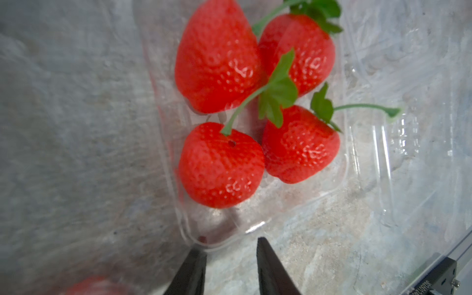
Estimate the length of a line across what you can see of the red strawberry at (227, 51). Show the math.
True size ≈ 3.6 cm
Opposite edges: (175, 66), (256, 44)
Size in pixels = √((256 - 175)² + (66 - 44)²) = 84 px
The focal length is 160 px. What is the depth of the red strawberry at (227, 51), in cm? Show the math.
Depth = focal length × true size / size in pixels = 160 × 3.6 / 84 = 6.9 cm
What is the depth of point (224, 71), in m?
0.064
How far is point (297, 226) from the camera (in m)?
0.131
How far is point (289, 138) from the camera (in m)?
0.085
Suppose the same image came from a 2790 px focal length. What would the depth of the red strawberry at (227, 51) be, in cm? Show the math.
Depth = focal length × true size / size in pixels = 2790 × 3.6 / 84 = 119.6 cm
